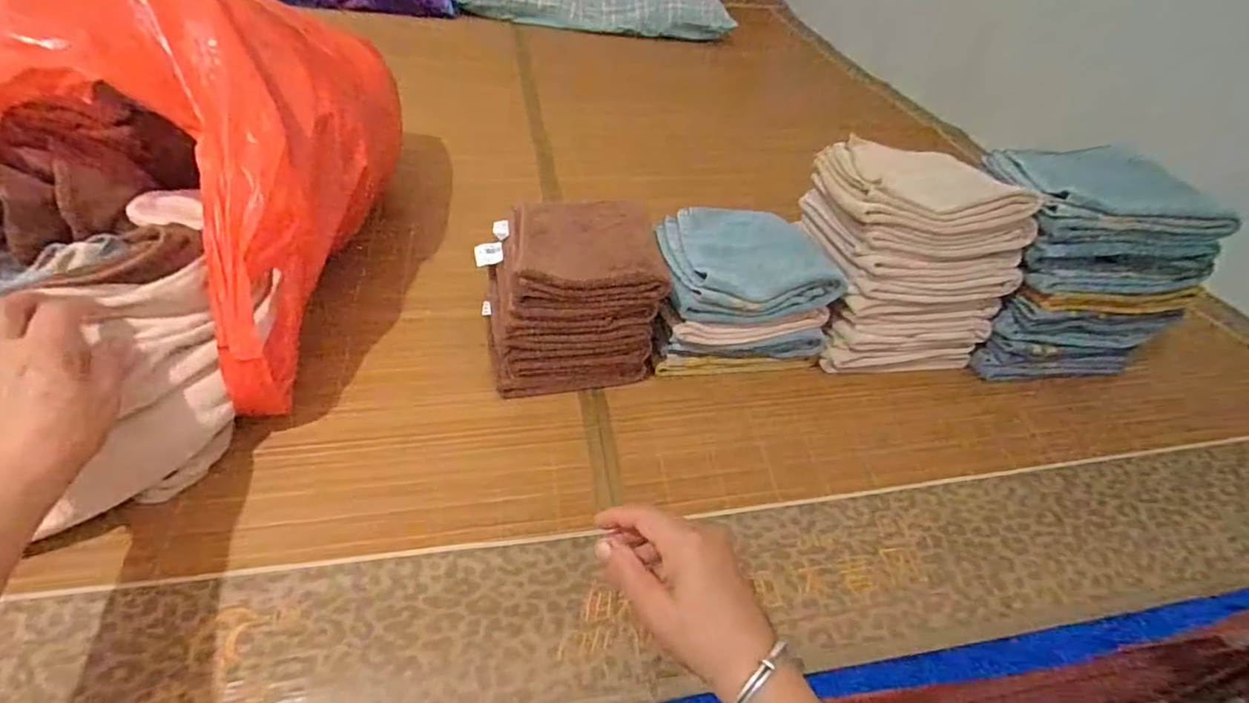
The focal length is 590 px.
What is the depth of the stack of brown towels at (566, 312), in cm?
58.6
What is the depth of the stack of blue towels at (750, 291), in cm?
63.6
